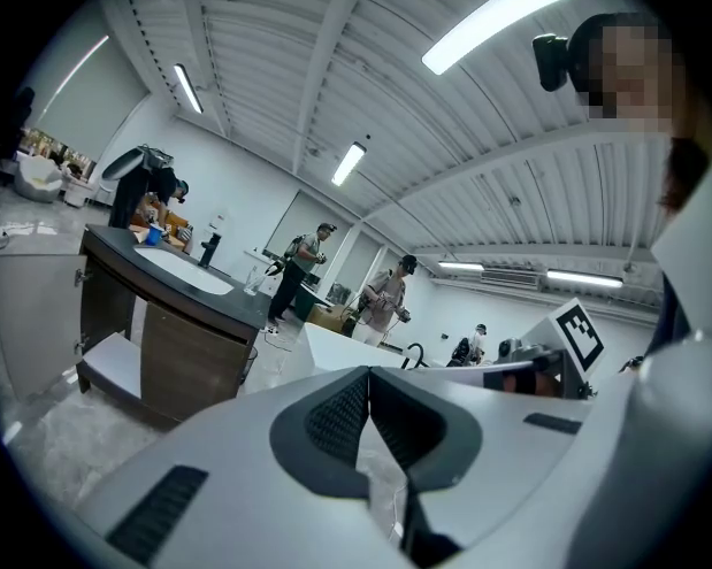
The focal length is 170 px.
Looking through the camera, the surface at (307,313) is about 11.3 feet away.
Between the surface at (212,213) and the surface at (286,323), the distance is 9.5 feet.
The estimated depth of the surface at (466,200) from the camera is 6.9 feet.
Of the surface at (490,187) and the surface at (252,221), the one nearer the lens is the surface at (490,187).
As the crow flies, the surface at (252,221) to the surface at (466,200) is 13.4 feet.
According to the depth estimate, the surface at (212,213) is 9.7 feet from the camera.
